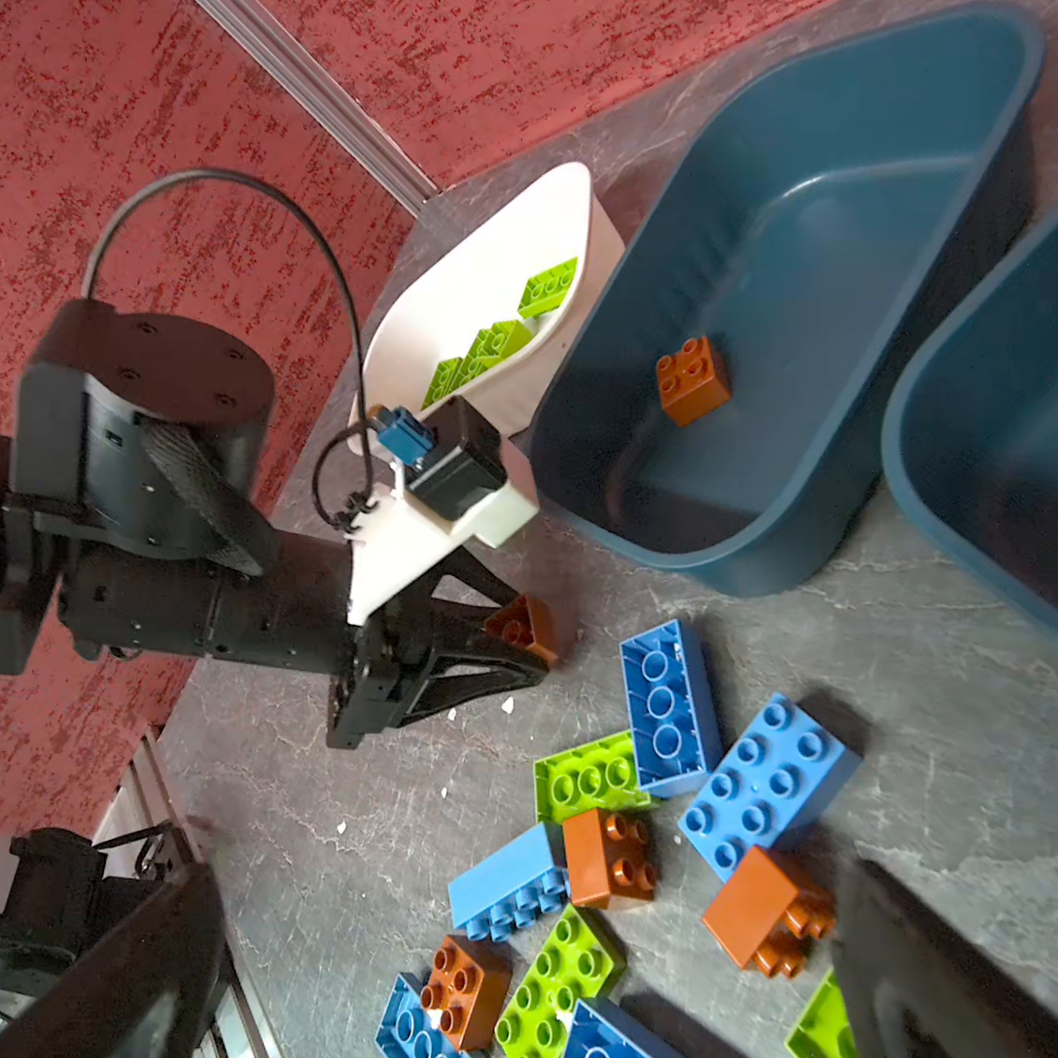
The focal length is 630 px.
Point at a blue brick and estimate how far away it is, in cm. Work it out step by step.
Position in the image: (788, 765)
Edge pixels: (709, 863), (821, 726)
Apparent size = sqrt((821 - 709)^2 + (863 - 726)^2) = 177 px
Actual size: about 6.2 cm
Depth = focal length * actual size / apparent size = 630 * 6.2 / 177 = 22.1 cm
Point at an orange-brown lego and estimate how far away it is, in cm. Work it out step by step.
Position in the image: (769, 909)
Edge pixels: (728, 883), (805, 945)
Apparent size = sqrt((805 - 728)^2 + (945 - 883)^2) = 99 px
Actual size: about 3.5 cm
Depth = focal length * actual size / apparent size = 630 * 3.5 / 99 = 22.3 cm
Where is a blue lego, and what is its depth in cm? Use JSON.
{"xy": [514, 886], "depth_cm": 27.4}
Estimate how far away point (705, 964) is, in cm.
23.9
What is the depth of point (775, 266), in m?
0.349
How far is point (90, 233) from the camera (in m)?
0.657
